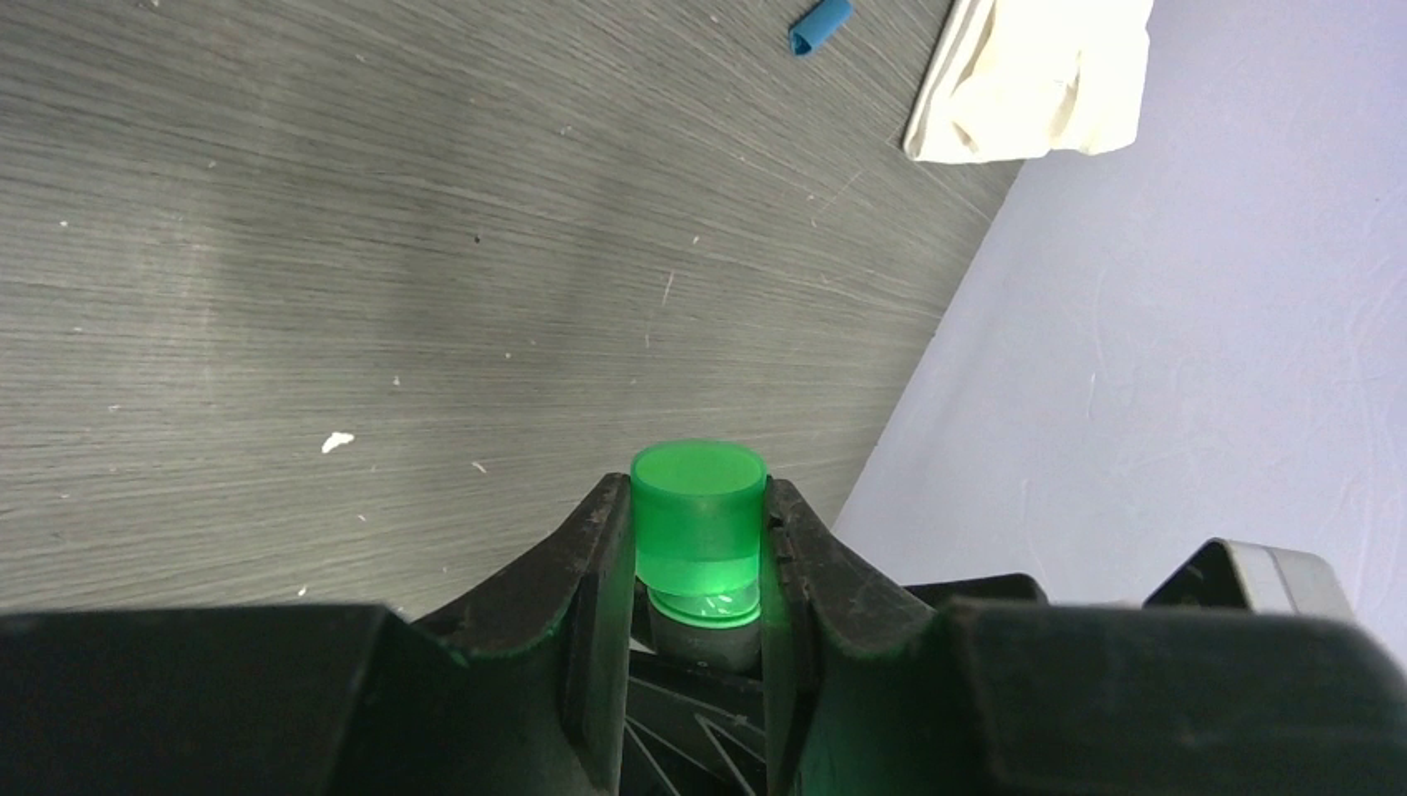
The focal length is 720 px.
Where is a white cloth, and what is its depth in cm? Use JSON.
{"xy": [1029, 77], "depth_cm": 45.6}
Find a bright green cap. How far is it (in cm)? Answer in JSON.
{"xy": [701, 499], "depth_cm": 13.0}
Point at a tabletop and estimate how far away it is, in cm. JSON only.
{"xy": [332, 249], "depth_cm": 20.6}
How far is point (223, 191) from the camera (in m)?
0.178
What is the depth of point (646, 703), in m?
0.178
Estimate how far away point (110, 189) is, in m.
0.162
